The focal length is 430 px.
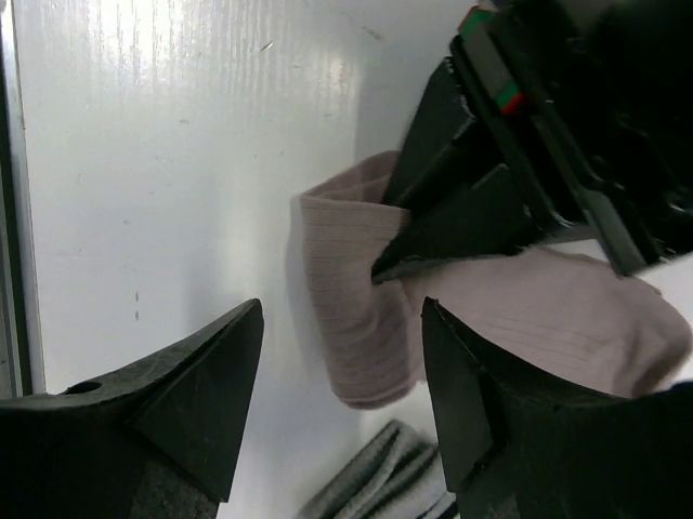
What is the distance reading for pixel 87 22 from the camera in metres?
0.135

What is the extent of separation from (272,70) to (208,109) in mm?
27

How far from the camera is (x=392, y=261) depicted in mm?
149

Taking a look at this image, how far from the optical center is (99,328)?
0.162 m

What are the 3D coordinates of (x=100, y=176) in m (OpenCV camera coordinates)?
(-0.090, -0.028, 0.148)

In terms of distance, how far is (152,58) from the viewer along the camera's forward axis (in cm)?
14.2

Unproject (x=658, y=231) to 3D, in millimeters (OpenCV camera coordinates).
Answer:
(61, -5, 85)

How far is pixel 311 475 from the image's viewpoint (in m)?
0.205

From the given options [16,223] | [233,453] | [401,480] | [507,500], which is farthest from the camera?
[401,480]

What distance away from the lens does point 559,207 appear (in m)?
0.094

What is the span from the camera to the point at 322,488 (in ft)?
0.684

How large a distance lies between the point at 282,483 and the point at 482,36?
0.662 ft

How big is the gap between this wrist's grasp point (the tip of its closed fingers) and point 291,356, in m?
0.049

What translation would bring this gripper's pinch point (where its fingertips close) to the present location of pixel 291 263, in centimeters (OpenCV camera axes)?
(-2.0, -1.6, 2.4)

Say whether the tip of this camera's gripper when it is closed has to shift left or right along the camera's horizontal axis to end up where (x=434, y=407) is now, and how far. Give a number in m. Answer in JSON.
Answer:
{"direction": "right", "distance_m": 0.028}

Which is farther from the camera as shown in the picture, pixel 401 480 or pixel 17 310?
pixel 401 480

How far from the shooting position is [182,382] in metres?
0.083

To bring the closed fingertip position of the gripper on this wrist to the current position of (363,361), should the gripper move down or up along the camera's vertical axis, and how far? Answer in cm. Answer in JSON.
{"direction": "down", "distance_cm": 2.1}

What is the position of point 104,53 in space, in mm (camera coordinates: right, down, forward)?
(-82, -67, 138)

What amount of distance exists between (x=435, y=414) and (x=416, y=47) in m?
0.132

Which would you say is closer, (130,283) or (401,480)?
(130,283)

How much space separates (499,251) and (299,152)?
0.088 meters

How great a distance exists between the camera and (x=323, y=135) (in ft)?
0.533

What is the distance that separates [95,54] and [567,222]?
15.1 centimetres

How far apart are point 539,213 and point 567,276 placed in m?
0.125

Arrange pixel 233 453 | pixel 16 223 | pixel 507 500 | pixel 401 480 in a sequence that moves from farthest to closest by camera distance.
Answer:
1. pixel 401 480
2. pixel 16 223
3. pixel 233 453
4. pixel 507 500

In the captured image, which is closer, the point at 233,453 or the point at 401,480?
the point at 233,453
